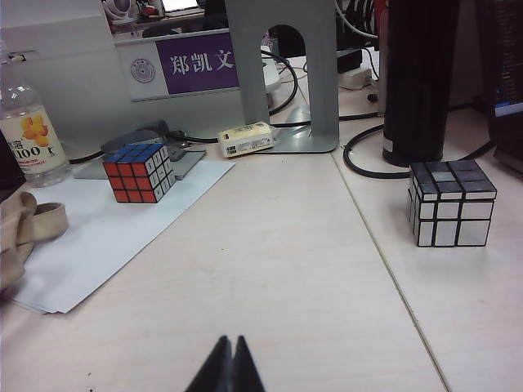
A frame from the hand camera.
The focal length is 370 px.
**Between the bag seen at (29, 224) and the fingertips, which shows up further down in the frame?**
In the frame, the fingertips appear further down.

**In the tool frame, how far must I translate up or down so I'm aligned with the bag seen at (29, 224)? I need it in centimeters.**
Shift 15.9 centimeters down.

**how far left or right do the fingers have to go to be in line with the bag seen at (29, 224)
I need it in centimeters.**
It's 25.5 centimeters left.

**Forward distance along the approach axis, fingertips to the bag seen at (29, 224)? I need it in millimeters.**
263 millimeters.

